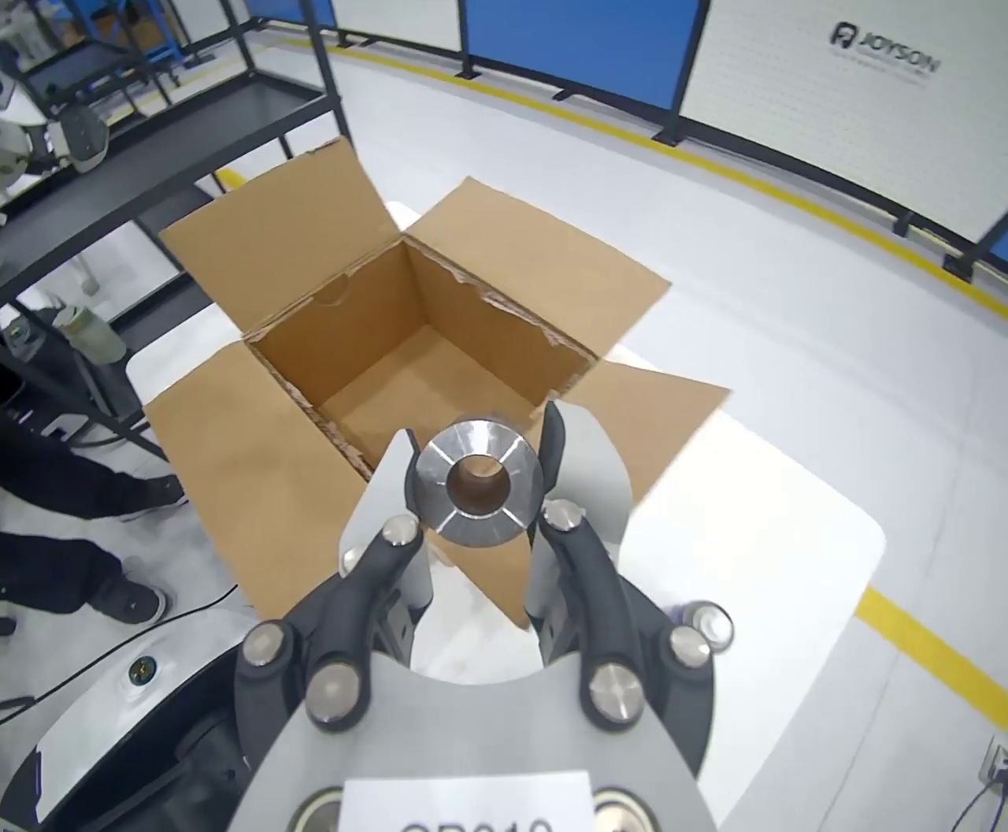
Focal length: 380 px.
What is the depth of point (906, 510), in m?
1.024
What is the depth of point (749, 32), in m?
1.452
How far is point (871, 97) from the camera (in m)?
1.310
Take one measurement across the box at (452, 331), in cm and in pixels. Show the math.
Physical size ≈ 50.6 cm
Endpoints: (153, 428), (645, 269)
Apparent size = √((645 - 153)² + (428 - 269)²) = 517 px
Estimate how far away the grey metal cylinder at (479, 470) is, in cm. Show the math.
Physical size ≈ 3.5 cm
Endpoints: (479, 419), (479, 547)
Apparent size = 547 - 419 = 128 px
Depth = focal length · physical size / apparent size = 380 · 3.5 / 128 = 10.4 cm
